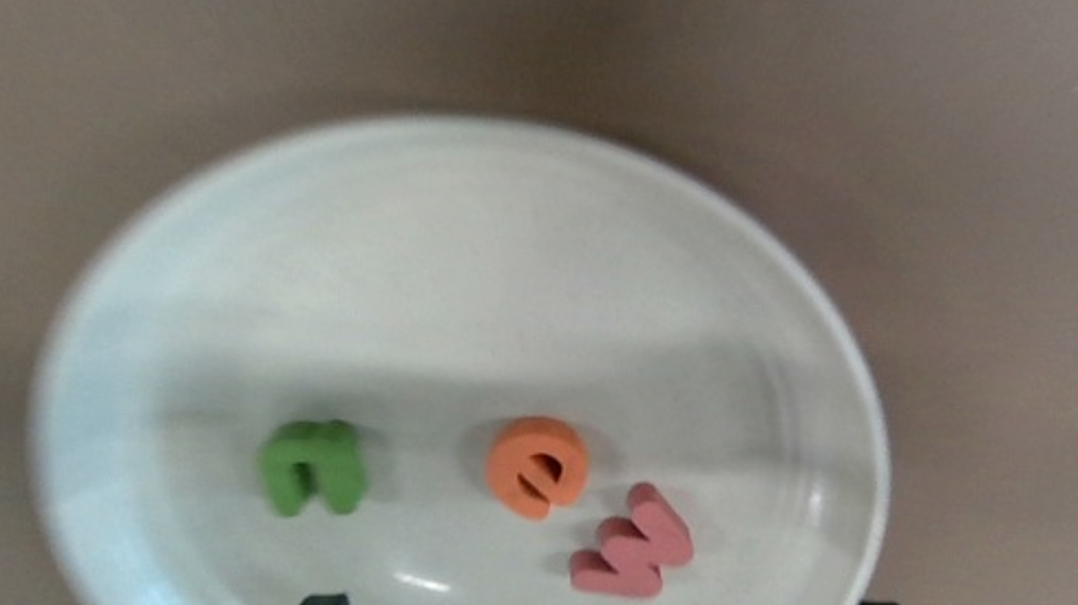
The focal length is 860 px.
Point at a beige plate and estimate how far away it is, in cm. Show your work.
Position in the image: (818, 349)
Edges: (34, 458), (889, 458)
Apparent span = 889 - 34 = 855 px
Actual span ≈ 19.6 cm
Distance = focal length × actual span / apparent span = 860 × 19.6 / 855 = 19.7 cm
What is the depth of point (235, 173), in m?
0.169
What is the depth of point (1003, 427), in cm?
23.3
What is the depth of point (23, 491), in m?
0.225
